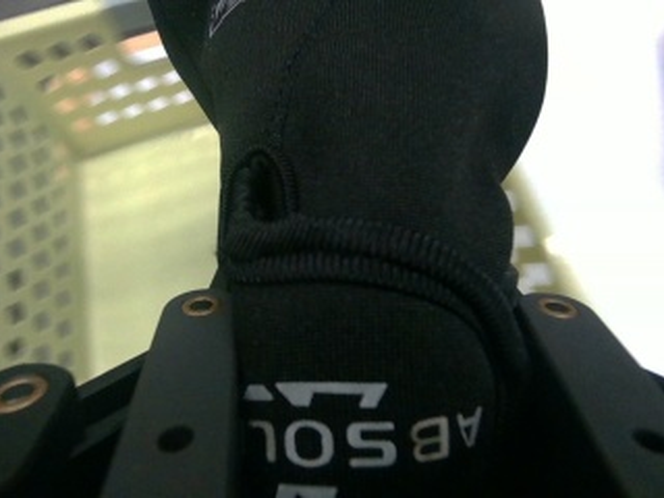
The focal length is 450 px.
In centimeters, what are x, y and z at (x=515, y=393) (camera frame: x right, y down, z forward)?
(2.9, 2.3, 7.2)

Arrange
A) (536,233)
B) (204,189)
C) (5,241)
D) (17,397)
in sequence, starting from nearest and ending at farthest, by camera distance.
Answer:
(17,397) < (536,233) < (5,241) < (204,189)

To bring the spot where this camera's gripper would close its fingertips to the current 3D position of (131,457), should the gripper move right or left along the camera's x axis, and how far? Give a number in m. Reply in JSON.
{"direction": "left", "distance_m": 0.031}

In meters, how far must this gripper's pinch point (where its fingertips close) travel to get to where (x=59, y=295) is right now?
0.17

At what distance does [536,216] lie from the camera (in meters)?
0.16

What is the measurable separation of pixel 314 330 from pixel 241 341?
0.01 m

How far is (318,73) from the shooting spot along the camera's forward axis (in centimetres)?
7.4

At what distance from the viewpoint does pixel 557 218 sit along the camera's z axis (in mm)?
242

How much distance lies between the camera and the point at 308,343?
64 millimetres

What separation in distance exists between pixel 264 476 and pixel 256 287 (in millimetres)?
27

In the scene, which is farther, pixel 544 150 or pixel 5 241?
pixel 544 150

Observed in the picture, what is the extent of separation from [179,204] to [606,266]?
228 millimetres

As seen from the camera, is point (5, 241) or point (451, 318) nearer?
point (451, 318)

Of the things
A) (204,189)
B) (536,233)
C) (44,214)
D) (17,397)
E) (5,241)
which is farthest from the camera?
(204,189)

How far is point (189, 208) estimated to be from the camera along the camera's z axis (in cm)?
24.7

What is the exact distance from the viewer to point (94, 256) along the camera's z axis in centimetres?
23.8

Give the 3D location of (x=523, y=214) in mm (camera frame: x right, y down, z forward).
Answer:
(69, -12, 162)

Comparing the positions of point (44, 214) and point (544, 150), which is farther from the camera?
point (544, 150)

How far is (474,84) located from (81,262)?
0.734 ft

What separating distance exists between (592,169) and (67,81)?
285 mm

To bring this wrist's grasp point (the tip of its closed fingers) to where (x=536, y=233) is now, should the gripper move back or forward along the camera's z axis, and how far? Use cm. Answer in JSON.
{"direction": "forward", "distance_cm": 4.6}

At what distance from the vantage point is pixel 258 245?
0.07 metres

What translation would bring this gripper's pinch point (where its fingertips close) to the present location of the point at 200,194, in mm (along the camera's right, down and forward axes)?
(-82, -33, 139)

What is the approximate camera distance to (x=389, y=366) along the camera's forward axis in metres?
0.06

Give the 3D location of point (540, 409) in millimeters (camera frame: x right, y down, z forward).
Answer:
(32, 25, 69)

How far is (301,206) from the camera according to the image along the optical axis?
0.07 m

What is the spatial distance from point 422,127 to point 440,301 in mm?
28
